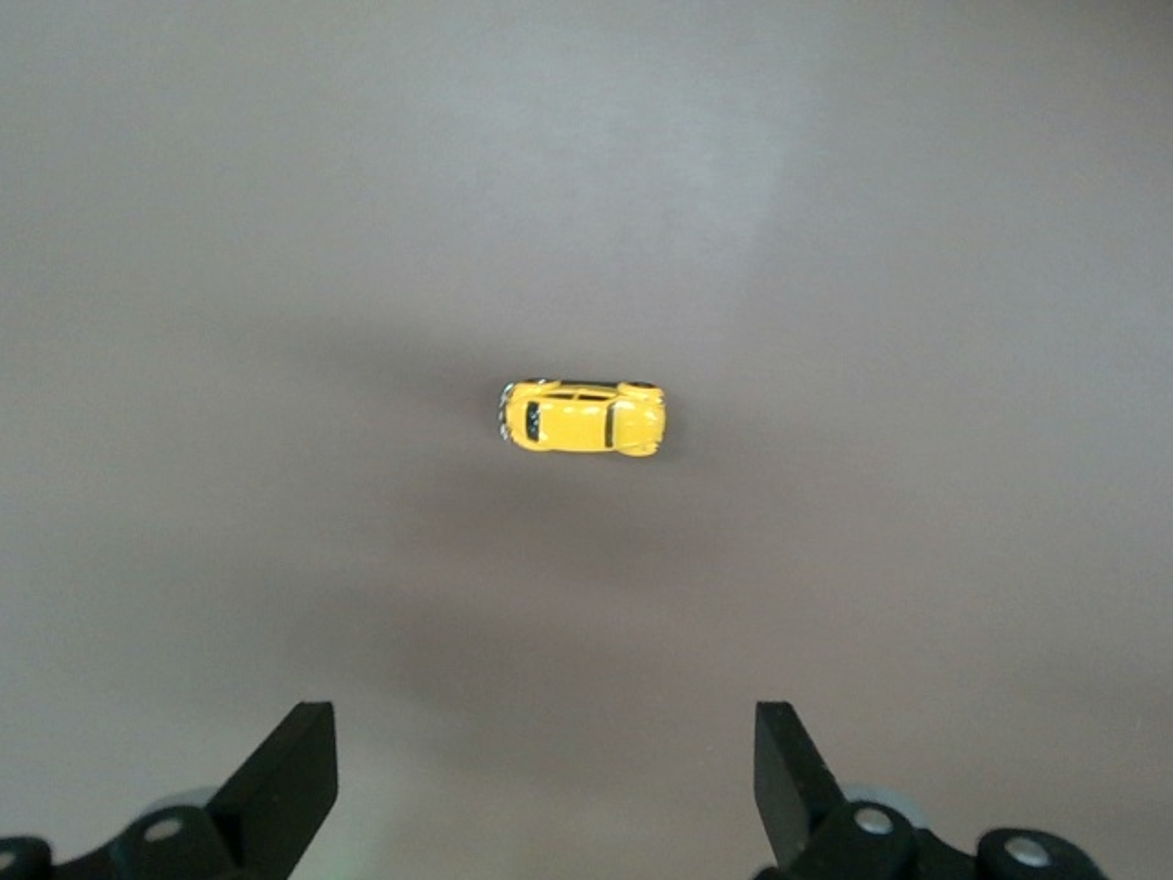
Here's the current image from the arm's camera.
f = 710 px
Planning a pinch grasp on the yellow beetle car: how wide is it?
0.045 m
